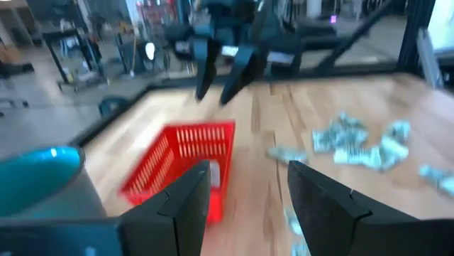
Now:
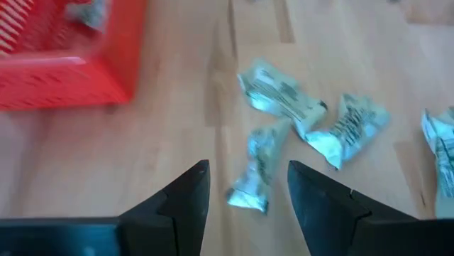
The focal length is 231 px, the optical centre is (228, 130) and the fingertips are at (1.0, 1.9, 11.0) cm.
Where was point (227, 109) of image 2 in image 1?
[277, 233]
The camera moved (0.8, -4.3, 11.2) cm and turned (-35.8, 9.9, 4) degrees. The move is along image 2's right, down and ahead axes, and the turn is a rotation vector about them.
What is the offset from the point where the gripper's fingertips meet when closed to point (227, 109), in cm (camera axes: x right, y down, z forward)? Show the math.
In image 1: (277, 233)
Lens distortion: small, but the point shifts too little to triangulate reliably
Depth ≈ 14.6 cm
Right of the camera = (x - centre x) * depth / focal length = (227 - 228) * 14.6 / 231 = -0.1 cm
Down from the camera = (y - centre y) * depth / focal length = (109 - 130) * 14.6 / 231 = -1.3 cm
From the fingertips = (right, down, depth) - fingertips = (-0.1, -1.3, 14.6) - (1.0, 1.9, 11.0) = (-1.1, -3.2, 3.6) cm
Between the fingers? no
